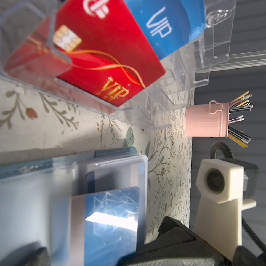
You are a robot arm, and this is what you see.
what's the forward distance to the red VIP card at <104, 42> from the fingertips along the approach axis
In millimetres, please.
Approx. 38 mm.
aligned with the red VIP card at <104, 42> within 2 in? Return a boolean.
False
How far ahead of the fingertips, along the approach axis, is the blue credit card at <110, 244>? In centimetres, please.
Approx. 2.2 cm.
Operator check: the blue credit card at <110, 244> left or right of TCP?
Left.
